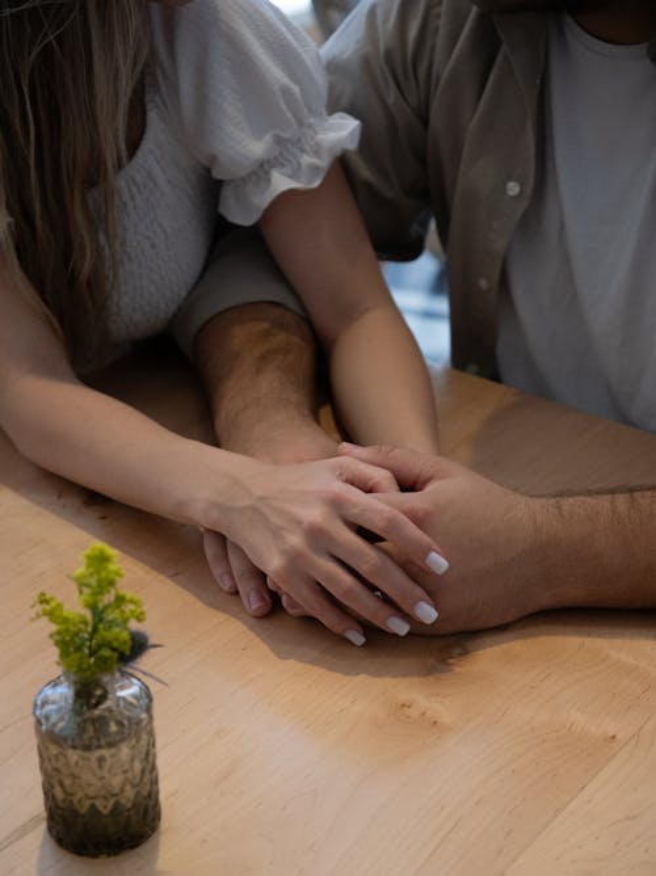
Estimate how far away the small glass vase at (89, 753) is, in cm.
94.6
